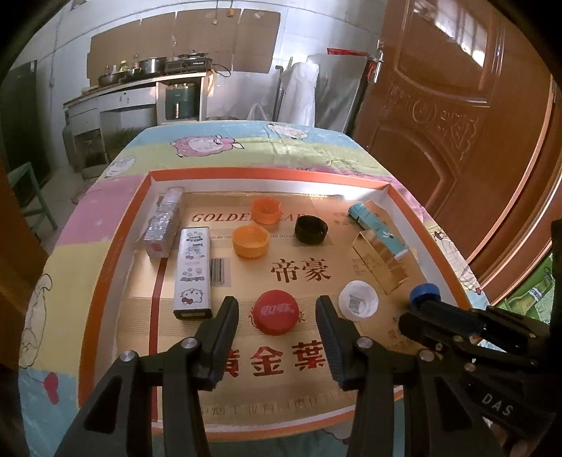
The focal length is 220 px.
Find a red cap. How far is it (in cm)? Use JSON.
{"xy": [276, 312], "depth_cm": 13.2}
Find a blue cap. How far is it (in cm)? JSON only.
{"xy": [425, 294], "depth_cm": 14.6}
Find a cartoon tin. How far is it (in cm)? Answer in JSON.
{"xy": [193, 272], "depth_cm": 13.9}
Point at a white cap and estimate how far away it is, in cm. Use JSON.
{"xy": [358, 300], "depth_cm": 15.2}
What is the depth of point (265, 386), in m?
0.111
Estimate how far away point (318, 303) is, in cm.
11.4
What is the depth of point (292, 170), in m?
0.228
